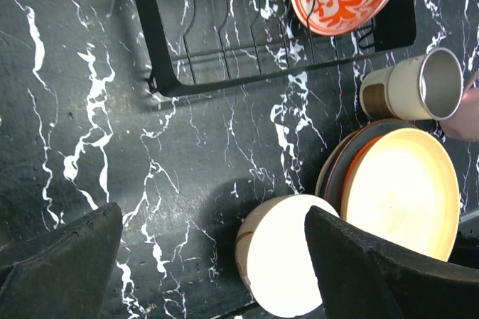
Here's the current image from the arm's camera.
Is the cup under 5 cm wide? no
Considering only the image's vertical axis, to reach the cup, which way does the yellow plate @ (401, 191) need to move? up
